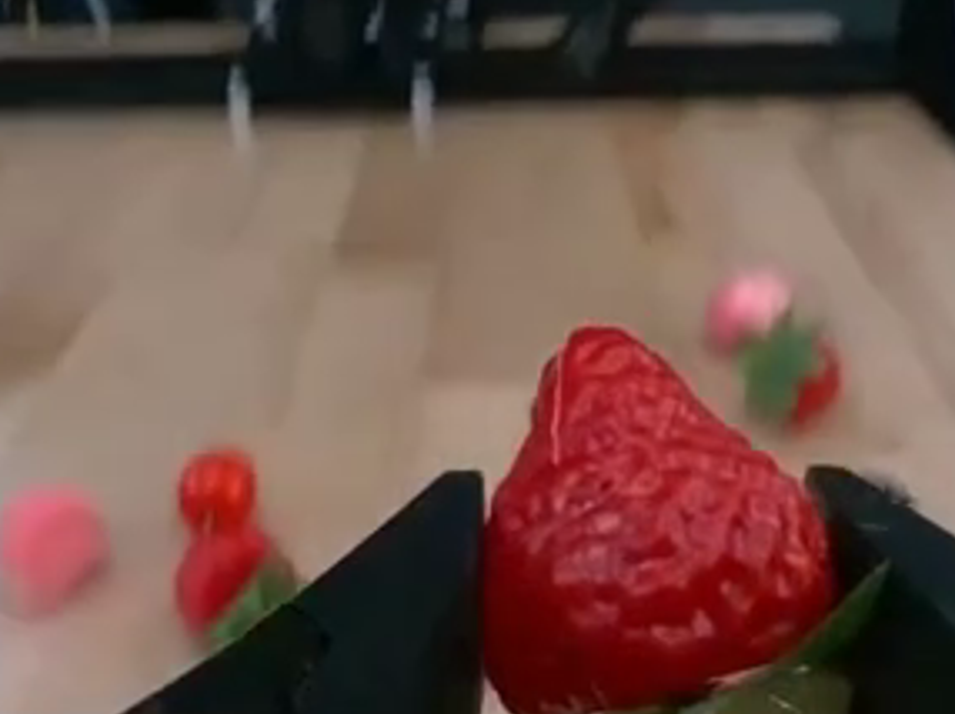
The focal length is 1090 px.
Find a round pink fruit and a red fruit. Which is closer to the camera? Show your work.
Round pink fruit: at (45, 548), depth ≈ 29.5 cm
Red fruit: at (659, 578), depth ≈ 7.8 cm
Comparison: 7.8 < 29.5
Closer: red fruit
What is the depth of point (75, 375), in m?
0.404
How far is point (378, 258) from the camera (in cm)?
48.5
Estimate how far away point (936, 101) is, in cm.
65.2
